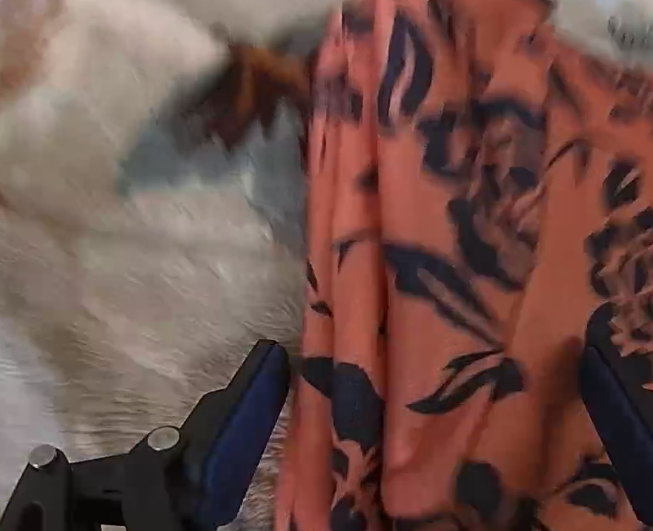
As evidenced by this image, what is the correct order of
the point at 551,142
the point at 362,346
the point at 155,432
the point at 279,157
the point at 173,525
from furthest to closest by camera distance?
the point at 279,157
the point at 551,142
the point at 362,346
the point at 155,432
the point at 173,525

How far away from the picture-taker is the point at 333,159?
0.393ft

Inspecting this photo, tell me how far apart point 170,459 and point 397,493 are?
0.047 metres

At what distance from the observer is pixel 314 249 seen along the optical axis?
11.6 cm

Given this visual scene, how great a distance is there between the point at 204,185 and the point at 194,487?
91 mm

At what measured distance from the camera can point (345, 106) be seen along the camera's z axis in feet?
0.394

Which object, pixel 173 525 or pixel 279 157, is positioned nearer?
pixel 173 525

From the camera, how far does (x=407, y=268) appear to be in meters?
0.098

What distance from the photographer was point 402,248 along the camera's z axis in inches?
3.91

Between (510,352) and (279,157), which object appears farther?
(279,157)

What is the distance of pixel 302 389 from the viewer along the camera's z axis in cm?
10.8

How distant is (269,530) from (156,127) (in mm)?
124

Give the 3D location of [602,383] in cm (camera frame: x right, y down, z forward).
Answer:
(6.0, 2.8, 8.6)

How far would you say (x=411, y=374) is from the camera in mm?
93

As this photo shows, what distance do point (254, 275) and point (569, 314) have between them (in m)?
0.088

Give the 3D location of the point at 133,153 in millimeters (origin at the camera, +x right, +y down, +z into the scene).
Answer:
(-62, -33, 131)

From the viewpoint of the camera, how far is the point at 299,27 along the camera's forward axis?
6.64 inches

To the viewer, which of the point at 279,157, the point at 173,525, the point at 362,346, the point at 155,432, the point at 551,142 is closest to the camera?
the point at 173,525

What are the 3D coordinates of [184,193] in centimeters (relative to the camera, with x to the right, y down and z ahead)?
(-4.4, -2.1, 13.3)

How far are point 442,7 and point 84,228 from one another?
0.404 ft

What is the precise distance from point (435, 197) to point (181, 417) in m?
0.086

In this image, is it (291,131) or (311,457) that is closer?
(311,457)

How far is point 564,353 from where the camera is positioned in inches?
3.94
